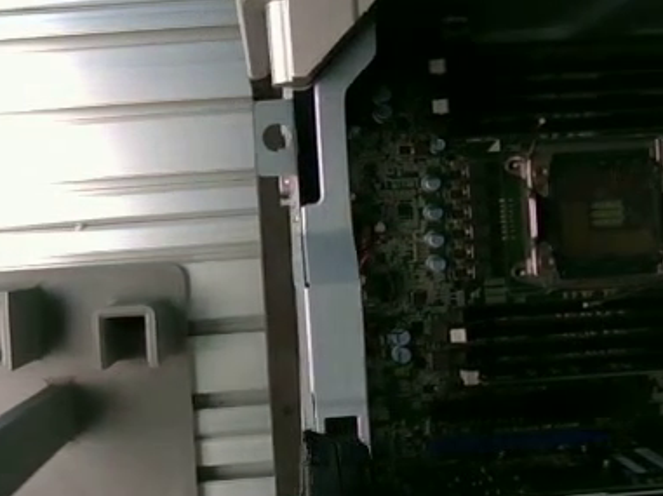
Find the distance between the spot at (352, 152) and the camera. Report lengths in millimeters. 357 mm
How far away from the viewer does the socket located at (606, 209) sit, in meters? 0.365 m
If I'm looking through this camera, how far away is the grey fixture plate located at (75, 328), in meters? 0.362 m
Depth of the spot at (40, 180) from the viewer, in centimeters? 36.3 cm
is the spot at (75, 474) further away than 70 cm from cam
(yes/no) no
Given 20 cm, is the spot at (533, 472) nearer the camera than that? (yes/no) no
